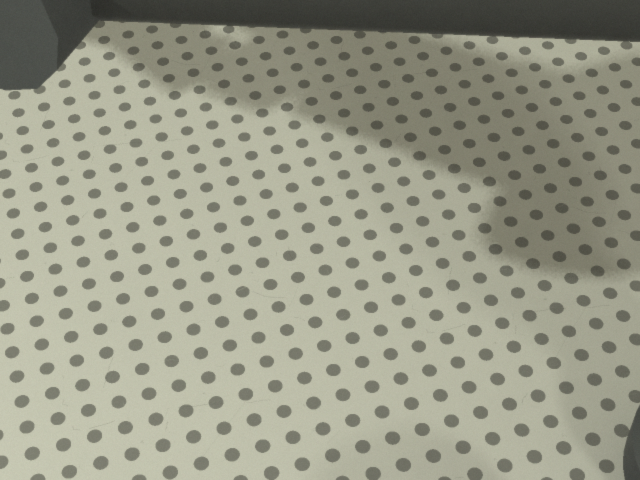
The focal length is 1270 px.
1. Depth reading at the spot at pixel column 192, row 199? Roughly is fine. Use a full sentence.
The z-distance from the camera to the spot at pixel column 192, row 199 is 77cm.
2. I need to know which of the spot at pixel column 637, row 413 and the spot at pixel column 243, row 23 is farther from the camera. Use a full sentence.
Of the spot at pixel column 637, row 413 and the spot at pixel column 243, row 23, the one with the larger depth is the spot at pixel column 637, row 413.
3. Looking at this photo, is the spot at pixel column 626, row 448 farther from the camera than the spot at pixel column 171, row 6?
Yes
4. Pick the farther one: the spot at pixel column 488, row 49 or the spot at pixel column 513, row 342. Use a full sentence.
As for the spot at pixel column 488, row 49 and the spot at pixel column 513, row 342, the farther away is the spot at pixel column 488, row 49.
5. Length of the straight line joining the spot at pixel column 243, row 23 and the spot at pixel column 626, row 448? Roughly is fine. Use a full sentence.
The spot at pixel column 626, row 448 lies at a distance from the spot at pixel column 243, row 23 of about 33cm.
